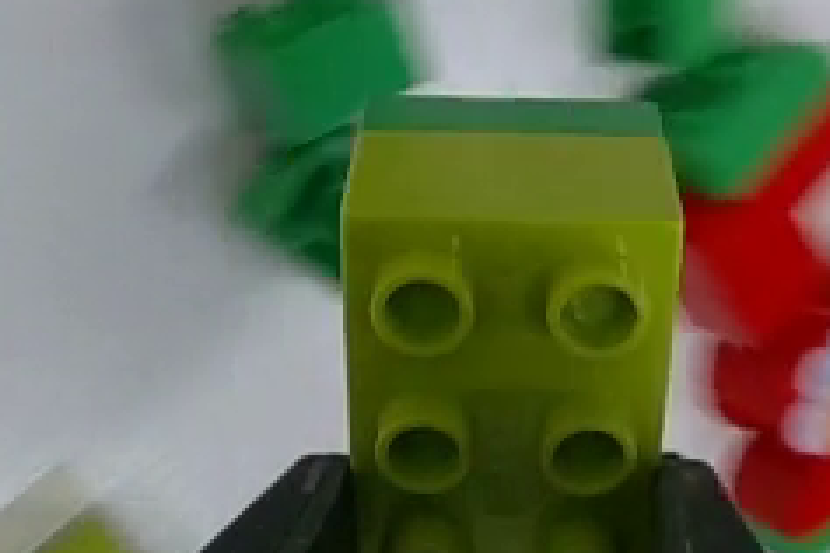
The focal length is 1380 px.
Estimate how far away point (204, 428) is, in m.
0.304
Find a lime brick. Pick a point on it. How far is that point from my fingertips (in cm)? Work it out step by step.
Where the fingertips would meet: at (462, 499), depth ~ 14.9 cm
Lime brick: at (513, 260), depth ~ 12.7 cm
Ahead = object depth - fingertip depth = 12.7 - 14.9 = -2.2 cm
Right of the fingertips ~ 0.6 cm
Down from the fingertips ~ -2.4 cm
Straight-line distance = sqrt(ahead**2 + right**2 + down**2) = sqrt((-2.2)**2 + 0.6**2 + (-2.4)**2) = 3.3 cm
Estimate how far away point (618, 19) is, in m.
0.322
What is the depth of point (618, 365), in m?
0.134
